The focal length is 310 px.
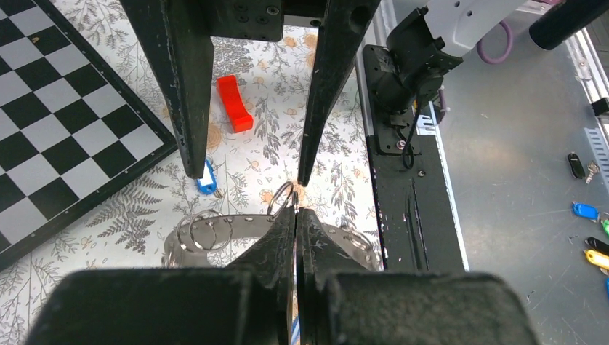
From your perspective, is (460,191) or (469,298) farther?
(460,191)

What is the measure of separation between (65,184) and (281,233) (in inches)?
13.68

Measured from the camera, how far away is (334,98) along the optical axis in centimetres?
12.9

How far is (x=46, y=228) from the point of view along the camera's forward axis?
323 millimetres

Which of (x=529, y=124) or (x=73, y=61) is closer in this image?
(x=73, y=61)

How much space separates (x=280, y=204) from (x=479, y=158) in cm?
34.5

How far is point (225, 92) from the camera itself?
1.417ft

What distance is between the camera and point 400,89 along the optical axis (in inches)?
17.67

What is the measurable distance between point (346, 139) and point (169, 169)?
25.0 centimetres

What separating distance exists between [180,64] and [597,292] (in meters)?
0.663

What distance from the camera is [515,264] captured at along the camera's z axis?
46.4 cm

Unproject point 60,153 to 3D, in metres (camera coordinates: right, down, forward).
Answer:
(-0.276, -0.021, 0.350)

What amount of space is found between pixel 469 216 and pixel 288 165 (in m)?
0.288

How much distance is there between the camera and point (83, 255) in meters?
0.340

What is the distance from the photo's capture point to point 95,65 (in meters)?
0.395

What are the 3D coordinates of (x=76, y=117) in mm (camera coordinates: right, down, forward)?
(-270, -65, 367)

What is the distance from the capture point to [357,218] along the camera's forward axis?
431 mm

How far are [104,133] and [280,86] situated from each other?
24.2 centimetres

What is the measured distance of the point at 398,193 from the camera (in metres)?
0.457

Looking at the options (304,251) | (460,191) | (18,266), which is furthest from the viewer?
(460,191)

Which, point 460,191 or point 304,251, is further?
point 460,191

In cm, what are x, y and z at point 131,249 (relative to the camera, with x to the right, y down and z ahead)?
(-19.8, 8.8, 35.3)

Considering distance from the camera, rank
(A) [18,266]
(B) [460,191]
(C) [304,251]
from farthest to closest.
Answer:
(B) [460,191], (A) [18,266], (C) [304,251]
